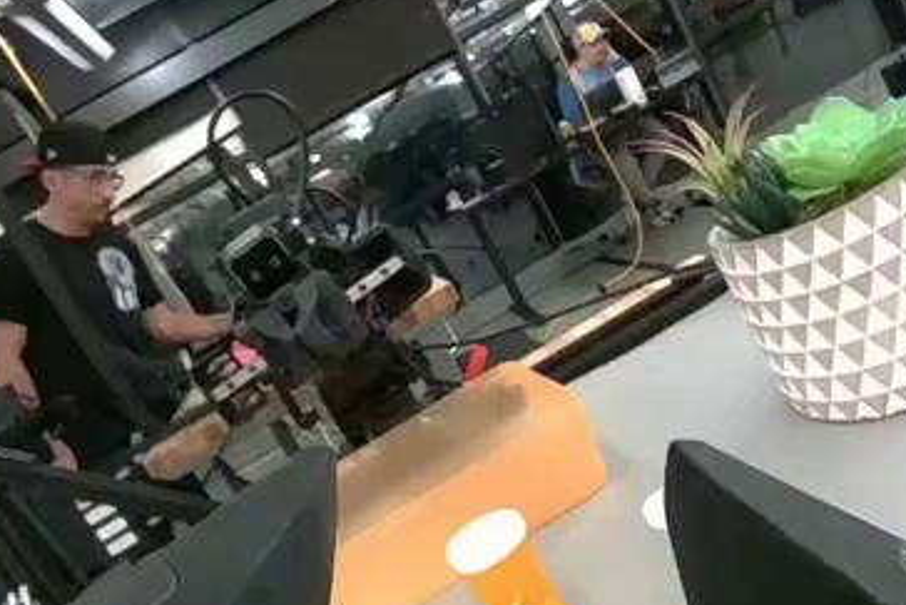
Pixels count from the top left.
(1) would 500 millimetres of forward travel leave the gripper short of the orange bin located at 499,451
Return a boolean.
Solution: False
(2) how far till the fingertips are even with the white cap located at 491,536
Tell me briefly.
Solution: Roughly 272 millimetres.
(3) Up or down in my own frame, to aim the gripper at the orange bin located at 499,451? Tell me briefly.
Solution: Move the gripper down.
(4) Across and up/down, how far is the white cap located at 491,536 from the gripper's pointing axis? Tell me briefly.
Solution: Move the gripper 15 millimetres right and 189 millimetres down.
